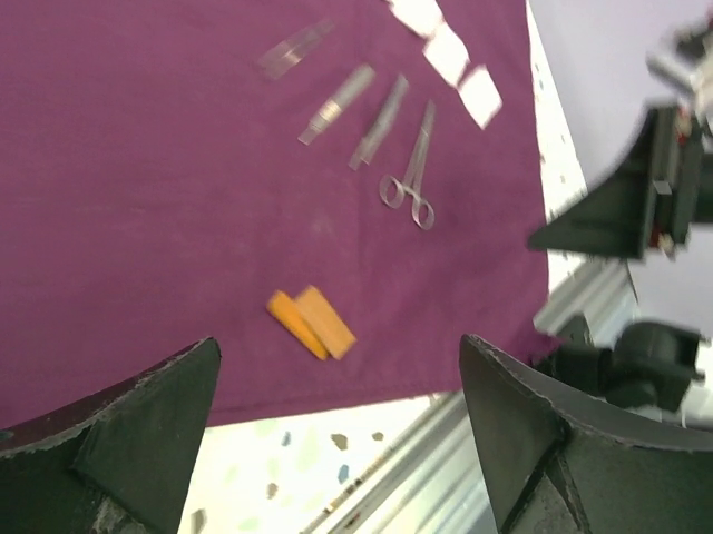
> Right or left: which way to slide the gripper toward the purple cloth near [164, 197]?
Left.
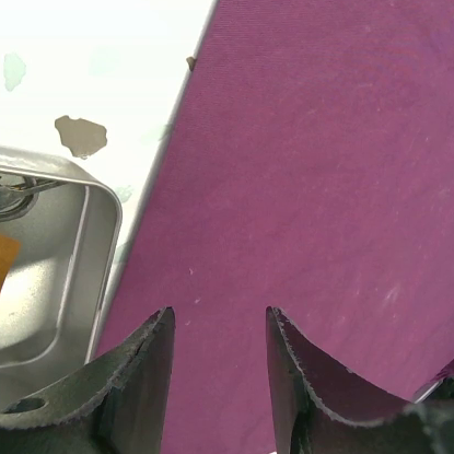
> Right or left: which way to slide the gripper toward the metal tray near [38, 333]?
Left.
